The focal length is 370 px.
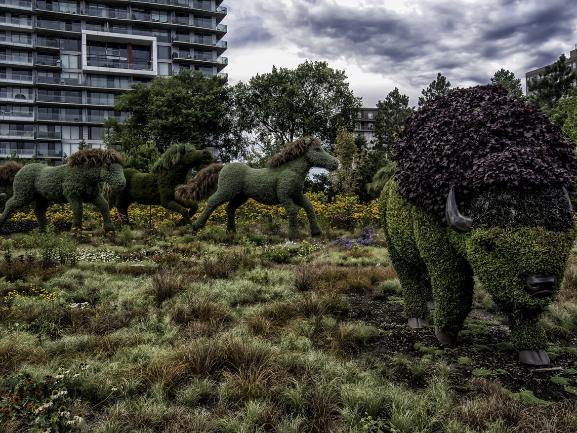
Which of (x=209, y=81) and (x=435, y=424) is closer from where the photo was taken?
(x=435, y=424)

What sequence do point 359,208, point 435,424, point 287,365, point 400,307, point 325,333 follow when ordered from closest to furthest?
point 435,424 → point 287,365 → point 325,333 → point 400,307 → point 359,208

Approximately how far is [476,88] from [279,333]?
3.71 m

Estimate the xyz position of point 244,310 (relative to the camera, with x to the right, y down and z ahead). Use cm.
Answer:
(-64, 139, 544)

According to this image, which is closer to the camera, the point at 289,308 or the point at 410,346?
the point at 410,346

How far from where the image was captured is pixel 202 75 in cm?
3279

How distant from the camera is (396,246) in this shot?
4.86 m

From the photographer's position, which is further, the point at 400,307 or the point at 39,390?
the point at 400,307

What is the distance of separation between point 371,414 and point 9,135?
174ft

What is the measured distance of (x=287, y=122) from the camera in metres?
30.5

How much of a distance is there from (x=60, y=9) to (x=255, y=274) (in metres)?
54.0

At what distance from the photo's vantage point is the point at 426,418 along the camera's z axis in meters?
2.91

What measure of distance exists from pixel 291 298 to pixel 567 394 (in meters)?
3.61

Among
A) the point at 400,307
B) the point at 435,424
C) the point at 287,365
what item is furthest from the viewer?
the point at 400,307

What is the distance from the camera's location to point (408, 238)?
4497mm

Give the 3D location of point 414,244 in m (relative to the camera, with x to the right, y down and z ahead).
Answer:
(1.54, 0.34, 4.50)

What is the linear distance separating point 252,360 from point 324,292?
8.26 feet

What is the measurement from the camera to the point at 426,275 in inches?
194

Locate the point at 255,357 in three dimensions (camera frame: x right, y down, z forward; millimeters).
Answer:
(-340, 1474, 3858)

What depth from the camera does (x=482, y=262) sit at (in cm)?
341

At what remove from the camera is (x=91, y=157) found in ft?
37.4

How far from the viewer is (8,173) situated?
12936mm

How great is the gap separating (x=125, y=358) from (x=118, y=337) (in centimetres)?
61
